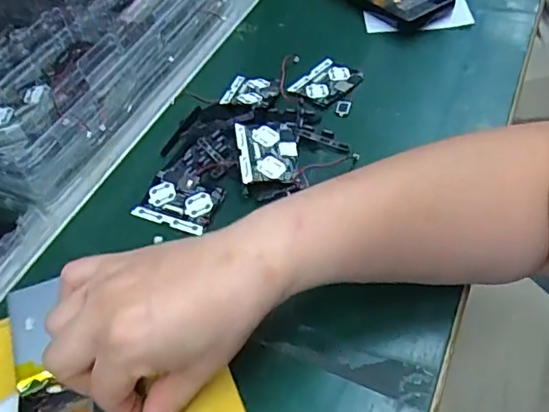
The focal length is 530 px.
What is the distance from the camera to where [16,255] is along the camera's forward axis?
1.343ft

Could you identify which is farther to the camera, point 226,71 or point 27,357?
point 226,71

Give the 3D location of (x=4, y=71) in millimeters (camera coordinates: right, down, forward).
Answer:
(-244, -121, 486)

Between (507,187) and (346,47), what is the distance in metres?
0.291

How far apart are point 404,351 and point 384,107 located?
238mm

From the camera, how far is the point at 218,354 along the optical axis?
0.922 feet

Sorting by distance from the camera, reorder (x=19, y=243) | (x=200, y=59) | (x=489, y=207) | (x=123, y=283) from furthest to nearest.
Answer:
(x=200, y=59)
(x=19, y=243)
(x=489, y=207)
(x=123, y=283)

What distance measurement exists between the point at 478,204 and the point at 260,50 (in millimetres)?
350

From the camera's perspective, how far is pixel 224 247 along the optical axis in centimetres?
28.5

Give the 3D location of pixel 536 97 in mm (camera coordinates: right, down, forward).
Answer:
(377, -156, 766)

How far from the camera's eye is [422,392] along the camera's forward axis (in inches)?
12.47

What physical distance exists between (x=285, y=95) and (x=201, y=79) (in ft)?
0.391

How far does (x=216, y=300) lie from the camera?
268 millimetres

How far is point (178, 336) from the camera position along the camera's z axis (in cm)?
26.1

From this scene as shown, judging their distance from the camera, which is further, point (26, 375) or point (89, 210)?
point (89, 210)

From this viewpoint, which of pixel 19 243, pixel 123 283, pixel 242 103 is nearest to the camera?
pixel 123 283

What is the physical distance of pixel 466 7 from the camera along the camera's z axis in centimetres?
57.3

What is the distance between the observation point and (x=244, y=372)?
13.02 inches

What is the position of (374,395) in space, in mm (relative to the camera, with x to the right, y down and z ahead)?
(60, 113, 318)

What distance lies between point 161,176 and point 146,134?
57mm

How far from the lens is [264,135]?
17.80 inches

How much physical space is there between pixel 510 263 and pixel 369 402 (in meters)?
0.121

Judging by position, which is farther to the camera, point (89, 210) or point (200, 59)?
point (200, 59)
